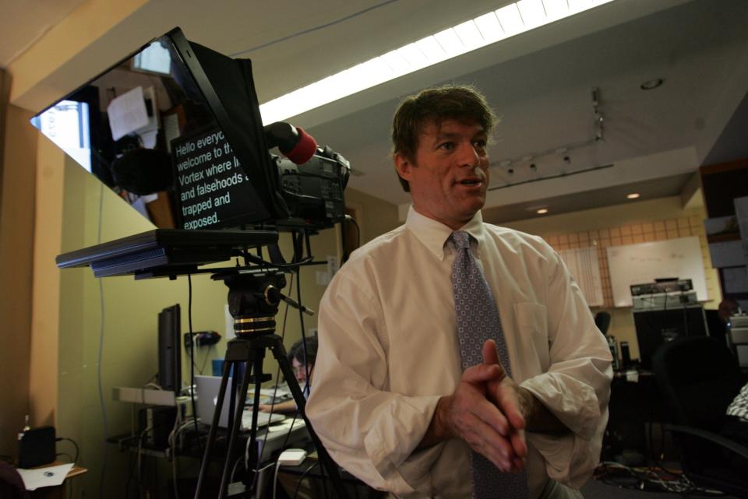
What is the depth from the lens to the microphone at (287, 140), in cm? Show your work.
Opposite edges: (263, 126), (313, 155)
Physical size across the line of sight: about 14.8 cm
Size in the image = sqrt((313 - 263)^2 + (155 - 126)^2) = 58 px
Focal length: about 430 px
Depth = focal length * physical size / size in the image = 430 * 14.8 / 58 = 109.7 cm
